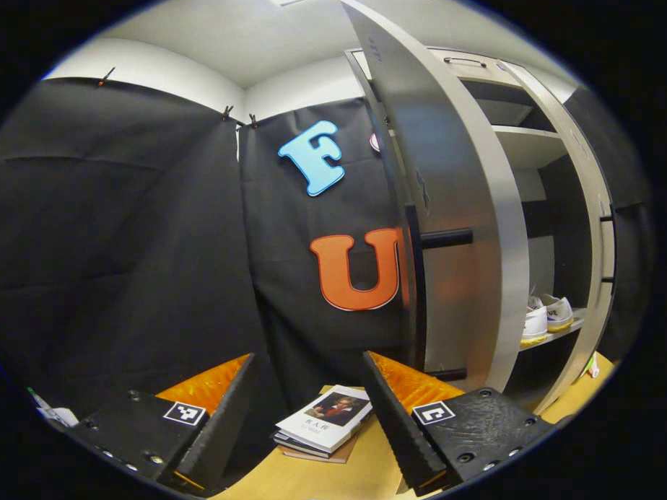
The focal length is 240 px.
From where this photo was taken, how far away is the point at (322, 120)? ~85.9 centimeters.
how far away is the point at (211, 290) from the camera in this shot ~67.9 centimeters.
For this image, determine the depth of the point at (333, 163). ~87.1 centimeters.
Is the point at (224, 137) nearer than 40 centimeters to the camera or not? No.
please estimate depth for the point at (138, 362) ~40.5 centimeters.
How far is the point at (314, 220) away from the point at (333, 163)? ~27.7 centimeters.
